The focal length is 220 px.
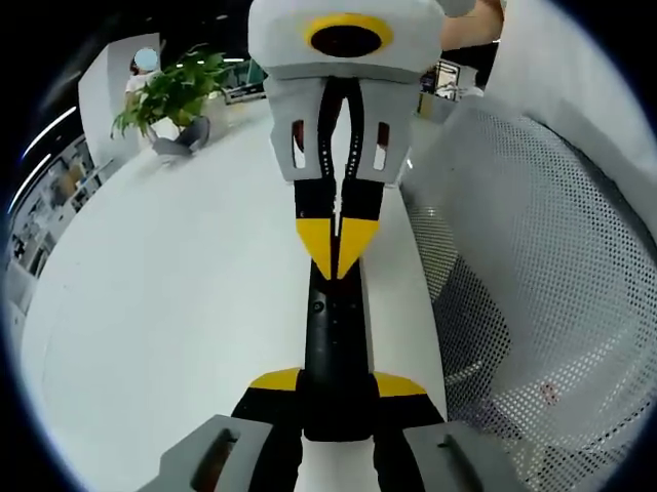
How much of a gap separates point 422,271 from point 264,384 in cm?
15.0

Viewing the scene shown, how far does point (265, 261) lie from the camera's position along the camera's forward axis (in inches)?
7.20

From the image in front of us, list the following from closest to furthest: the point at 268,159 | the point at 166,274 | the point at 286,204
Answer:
1. the point at 166,274
2. the point at 286,204
3. the point at 268,159

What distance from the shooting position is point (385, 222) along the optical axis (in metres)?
0.217

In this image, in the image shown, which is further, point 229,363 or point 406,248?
point 406,248

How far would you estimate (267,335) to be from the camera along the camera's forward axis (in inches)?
5.54

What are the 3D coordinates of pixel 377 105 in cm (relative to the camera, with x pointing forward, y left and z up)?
(9.5, -2.0, 8.8)

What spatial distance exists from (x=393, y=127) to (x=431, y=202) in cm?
13.3

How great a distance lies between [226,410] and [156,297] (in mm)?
131

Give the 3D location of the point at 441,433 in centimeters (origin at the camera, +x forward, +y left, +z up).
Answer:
(5.1, -3.4, -5.7)

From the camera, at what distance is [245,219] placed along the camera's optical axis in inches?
8.69

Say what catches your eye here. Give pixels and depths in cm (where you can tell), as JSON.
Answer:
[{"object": "potted plant", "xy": [169, 90]}, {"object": "white tabletop", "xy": [164, 308], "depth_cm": 14.7}, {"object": "black remote control", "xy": [332, 353], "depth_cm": 13.1}]

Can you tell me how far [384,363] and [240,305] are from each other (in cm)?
11.4

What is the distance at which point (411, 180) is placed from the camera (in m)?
0.256

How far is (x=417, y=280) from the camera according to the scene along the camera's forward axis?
0.565 feet

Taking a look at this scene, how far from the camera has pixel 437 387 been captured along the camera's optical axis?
117 millimetres

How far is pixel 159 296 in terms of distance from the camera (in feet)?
0.505

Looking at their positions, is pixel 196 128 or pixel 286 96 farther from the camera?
pixel 196 128
